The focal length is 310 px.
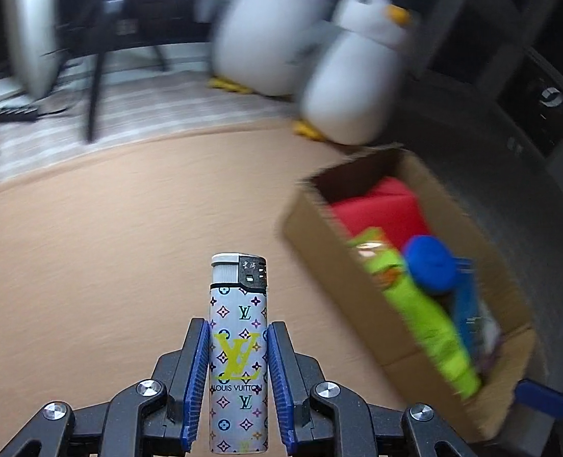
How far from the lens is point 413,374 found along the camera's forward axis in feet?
0.664

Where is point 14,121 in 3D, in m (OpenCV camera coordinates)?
(-0.310, -0.136, 0.257)

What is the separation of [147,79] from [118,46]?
8.1cm

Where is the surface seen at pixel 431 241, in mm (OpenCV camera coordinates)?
(122, 9, 234)

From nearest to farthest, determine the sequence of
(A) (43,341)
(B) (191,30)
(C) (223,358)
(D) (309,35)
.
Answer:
(C) (223,358), (A) (43,341), (D) (309,35), (B) (191,30)

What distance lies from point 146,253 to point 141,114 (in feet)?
0.622

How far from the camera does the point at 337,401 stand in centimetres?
7.5

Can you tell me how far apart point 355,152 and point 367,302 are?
0.240m

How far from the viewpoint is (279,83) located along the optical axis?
15.44 inches

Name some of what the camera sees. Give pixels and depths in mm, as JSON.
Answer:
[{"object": "cardboard box", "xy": [333, 250], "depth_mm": 228}, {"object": "white patterned lighter", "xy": [239, 357], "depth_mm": 109}]

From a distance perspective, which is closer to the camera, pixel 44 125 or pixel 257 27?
pixel 44 125

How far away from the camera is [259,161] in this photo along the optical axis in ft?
1.072

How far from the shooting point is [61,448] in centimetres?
4.4

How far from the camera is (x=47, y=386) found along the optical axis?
0.142 m

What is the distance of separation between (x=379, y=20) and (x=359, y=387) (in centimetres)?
34.6

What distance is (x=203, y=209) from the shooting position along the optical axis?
266 millimetres

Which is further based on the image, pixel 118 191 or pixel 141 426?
pixel 118 191

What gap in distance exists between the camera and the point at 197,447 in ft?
0.518
